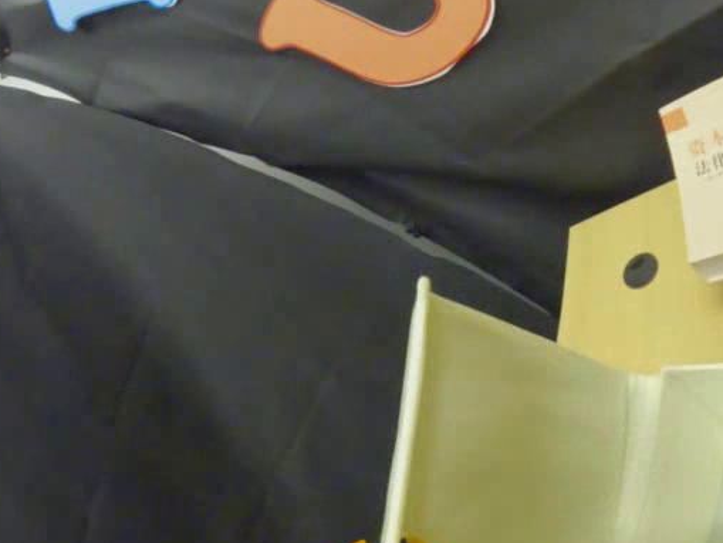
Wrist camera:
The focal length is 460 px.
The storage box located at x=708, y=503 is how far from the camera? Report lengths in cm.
The depth is 24.4 cm.
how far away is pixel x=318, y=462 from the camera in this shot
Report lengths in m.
It's about 0.786 m away.
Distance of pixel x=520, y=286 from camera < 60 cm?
no
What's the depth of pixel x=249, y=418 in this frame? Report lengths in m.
That's 0.773 m.
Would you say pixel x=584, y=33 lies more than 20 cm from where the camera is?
yes
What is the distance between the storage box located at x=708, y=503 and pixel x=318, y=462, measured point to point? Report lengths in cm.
They're about 68.9 cm apart.
